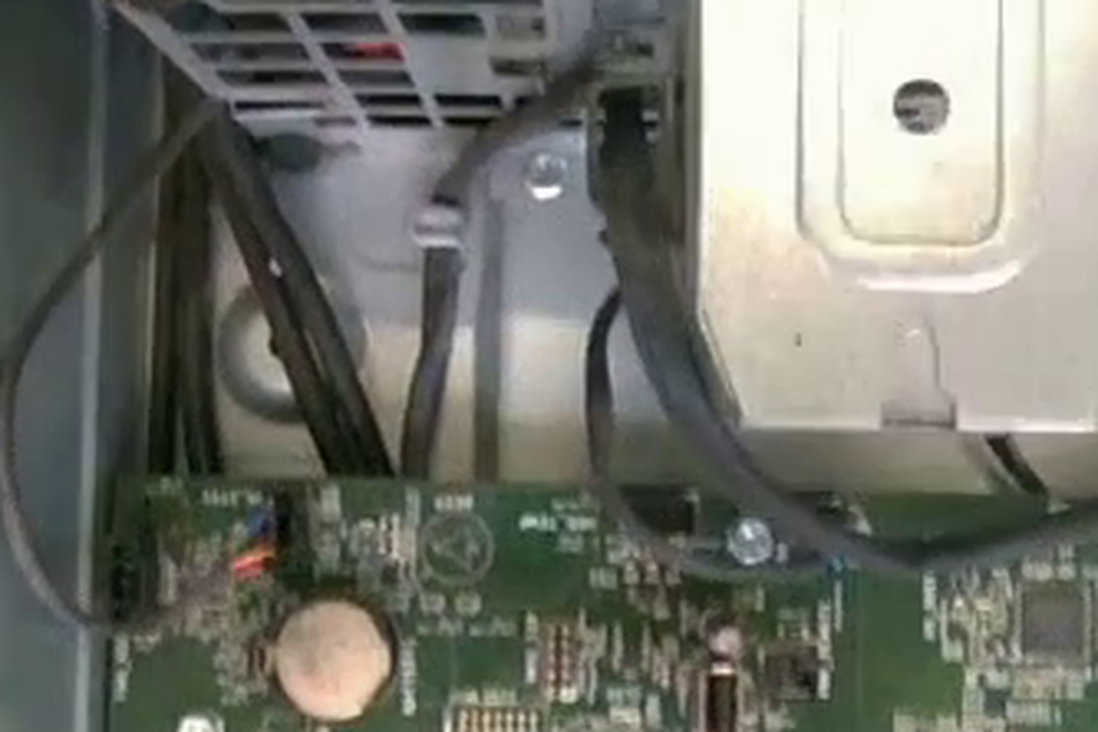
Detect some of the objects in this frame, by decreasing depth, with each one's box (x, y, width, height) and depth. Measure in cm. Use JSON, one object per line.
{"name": "black cable", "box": [399, 43, 198, 435], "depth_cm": 23.8}
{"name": "black cable", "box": [198, 109, 198, 369], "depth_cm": 23.7}
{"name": "black cable", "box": [584, 290, 244, 294], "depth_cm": 22.1}

